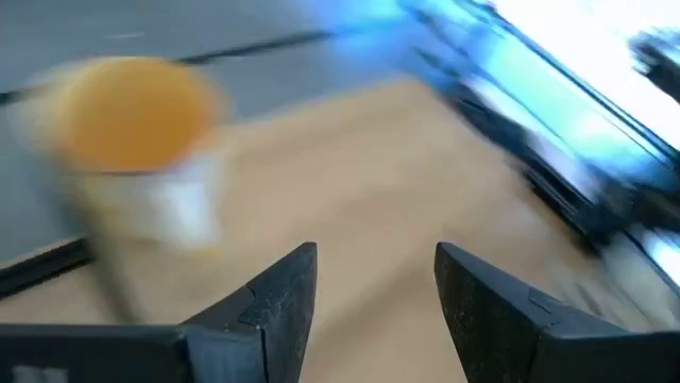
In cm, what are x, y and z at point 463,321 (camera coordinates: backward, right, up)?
(-8.5, 3.0, -3.1)

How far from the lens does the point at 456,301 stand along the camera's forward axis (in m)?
0.089

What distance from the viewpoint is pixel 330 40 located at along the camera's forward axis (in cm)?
214.5

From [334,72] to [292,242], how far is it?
5.603 feet

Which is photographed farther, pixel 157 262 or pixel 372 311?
pixel 372 311

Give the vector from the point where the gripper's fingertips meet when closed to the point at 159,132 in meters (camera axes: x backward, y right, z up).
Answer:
(-0.130, -0.138, 0.063)

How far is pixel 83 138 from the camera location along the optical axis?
0.729 ft

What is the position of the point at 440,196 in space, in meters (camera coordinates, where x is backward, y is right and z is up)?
(-0.565, 0.160, -0.002)

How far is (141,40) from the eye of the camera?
170.4cm

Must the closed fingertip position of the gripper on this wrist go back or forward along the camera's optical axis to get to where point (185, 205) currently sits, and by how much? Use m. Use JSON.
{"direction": "forward", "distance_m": 0.184}

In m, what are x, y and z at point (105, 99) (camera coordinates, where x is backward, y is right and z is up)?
(-0.220, -0.153, 0.062)

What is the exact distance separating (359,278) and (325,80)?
1656mm

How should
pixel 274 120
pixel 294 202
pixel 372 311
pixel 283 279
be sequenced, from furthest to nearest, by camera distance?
pixel 274 120 > pixel 294 202 > pixel 372 311 > pixel 283 279

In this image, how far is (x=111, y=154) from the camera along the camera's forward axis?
0.232 meters

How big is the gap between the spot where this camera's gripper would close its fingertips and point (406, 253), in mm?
388

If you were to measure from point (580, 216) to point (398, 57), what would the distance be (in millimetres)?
1895

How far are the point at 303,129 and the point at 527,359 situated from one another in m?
0.524

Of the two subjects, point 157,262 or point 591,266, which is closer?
point 157,262

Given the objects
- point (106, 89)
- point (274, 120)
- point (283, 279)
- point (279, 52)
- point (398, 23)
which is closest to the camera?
point (283, 279)

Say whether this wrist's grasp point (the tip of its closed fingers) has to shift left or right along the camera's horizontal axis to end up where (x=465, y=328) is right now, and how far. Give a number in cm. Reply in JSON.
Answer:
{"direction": "right", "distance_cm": 2.0}

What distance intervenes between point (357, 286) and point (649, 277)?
523 millimetres

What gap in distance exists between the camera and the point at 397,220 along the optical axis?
51.2 centimetres

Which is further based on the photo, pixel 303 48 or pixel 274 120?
pixel 303 48

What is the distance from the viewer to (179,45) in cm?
176.6

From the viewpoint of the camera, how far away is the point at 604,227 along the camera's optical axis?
1.885 feet

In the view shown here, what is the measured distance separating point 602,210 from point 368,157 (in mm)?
405

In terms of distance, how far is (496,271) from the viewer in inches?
3.24
